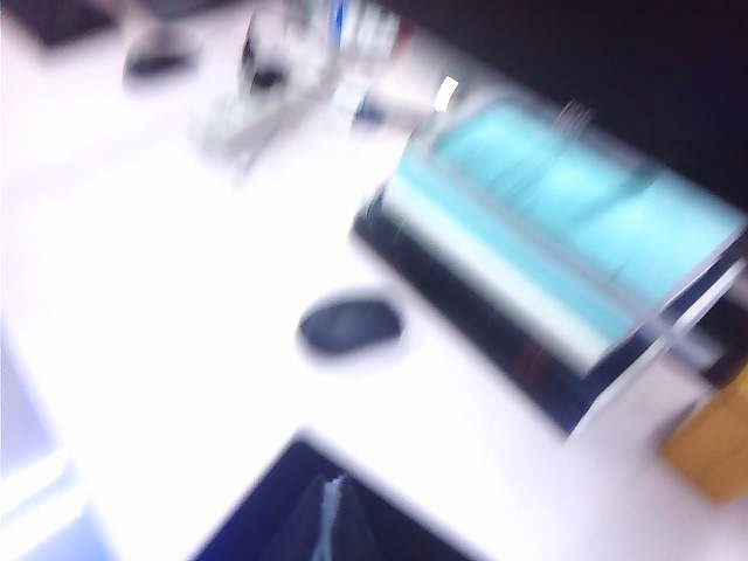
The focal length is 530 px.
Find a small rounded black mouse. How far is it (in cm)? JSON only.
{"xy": [352, 325], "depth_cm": 47.1}
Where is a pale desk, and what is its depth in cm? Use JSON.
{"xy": [153, 293], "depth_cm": 53.1}
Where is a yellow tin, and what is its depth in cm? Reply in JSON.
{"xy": [712, 438], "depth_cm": 36.4}
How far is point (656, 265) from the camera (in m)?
0.419
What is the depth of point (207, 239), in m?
0.577
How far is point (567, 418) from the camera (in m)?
0.423
